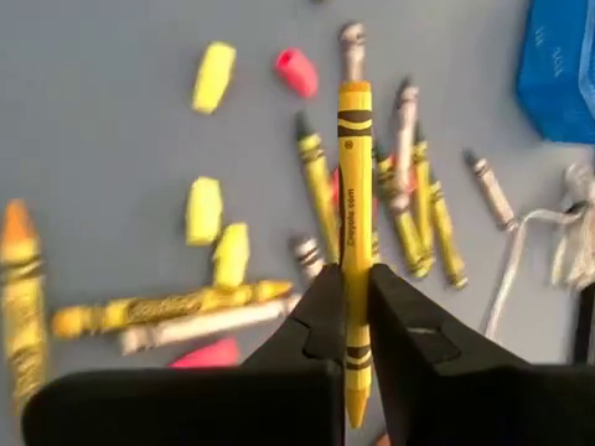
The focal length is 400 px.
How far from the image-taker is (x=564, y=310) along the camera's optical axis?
0.42m

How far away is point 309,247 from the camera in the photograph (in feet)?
0.63

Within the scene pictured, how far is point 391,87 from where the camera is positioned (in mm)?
240

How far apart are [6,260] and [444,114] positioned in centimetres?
25.7

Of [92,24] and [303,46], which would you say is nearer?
[92,24]

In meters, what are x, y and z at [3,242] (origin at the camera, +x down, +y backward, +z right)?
(0.006, -0.121, -0.085)

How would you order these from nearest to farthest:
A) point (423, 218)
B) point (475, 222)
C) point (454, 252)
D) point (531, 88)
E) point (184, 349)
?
1. point (184, 349)
2. point (423, 218)
3. point (454, 252)
4. point (475, 222)
5. point (531, 88)

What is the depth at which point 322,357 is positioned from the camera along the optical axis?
0.202ft

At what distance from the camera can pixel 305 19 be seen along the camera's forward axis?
0.655 feet

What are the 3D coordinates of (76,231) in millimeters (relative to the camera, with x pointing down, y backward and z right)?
(3, -137, -73)

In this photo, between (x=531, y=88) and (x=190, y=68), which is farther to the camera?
(x=531, y=88)

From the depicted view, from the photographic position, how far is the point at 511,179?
34.2cm

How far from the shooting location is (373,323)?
0.303 feet

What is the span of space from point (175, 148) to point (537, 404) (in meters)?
0.15

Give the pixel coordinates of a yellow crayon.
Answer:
(350, 186)

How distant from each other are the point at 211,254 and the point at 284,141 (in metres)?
0.06

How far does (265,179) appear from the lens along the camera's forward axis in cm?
18.4

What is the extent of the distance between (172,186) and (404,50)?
174 mm
